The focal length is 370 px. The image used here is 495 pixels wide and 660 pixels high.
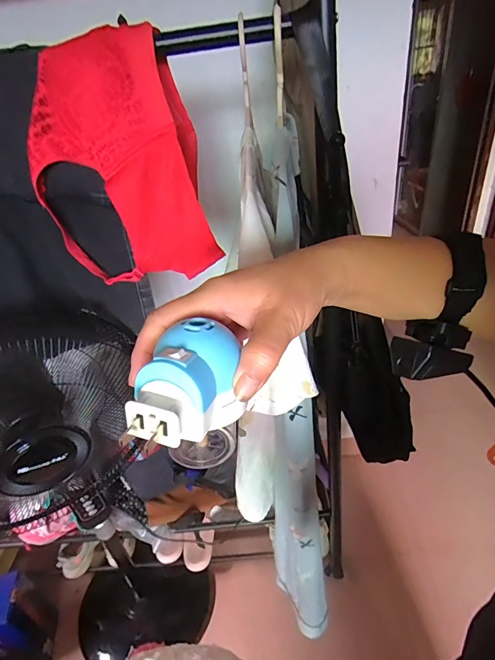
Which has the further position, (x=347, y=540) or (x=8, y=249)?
(x=347, y=540)

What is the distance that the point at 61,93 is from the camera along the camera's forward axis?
17.84 inches

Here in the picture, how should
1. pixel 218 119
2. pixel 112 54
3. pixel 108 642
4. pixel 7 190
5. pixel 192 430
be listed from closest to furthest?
pixel 192 430
pixel 112 54
pixel 7 190
pixel 218 119
pixel 108 642

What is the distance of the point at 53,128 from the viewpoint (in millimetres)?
480

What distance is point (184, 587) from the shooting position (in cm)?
123.8

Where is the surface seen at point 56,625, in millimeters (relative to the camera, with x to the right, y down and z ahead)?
(-587, 907, 1139)

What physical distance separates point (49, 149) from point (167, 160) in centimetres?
15.1

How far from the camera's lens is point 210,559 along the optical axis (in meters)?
1.237

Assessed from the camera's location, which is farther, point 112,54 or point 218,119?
point 218,119

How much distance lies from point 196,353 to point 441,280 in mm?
191

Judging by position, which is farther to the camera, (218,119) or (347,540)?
(347,540)

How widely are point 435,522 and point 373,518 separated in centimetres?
20.3

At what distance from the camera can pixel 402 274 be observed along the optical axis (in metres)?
0.264

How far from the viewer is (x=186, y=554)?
1.193 meters

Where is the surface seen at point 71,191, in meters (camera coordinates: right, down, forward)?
(-0.245, -0.193, 0.518)

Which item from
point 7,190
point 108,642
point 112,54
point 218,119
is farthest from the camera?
point 108,642

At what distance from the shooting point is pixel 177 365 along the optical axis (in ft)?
0.590

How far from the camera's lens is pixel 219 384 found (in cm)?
20.1

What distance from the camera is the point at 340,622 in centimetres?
107.1

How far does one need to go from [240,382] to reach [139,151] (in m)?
0.417

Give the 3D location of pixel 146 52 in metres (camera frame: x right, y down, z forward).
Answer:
(-0.122, -0.337, 0.450)

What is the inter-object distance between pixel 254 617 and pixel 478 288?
1418 millimetres

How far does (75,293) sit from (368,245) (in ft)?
1.632
